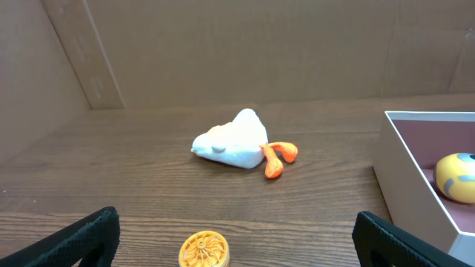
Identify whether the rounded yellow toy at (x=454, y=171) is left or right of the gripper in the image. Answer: right
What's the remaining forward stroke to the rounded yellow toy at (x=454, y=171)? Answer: ~16 centimeters
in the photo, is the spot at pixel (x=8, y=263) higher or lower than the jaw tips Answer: lower
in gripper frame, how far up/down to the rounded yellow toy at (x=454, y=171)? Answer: down: 9 centimeters
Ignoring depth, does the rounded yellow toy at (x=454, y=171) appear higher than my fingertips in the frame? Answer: yes
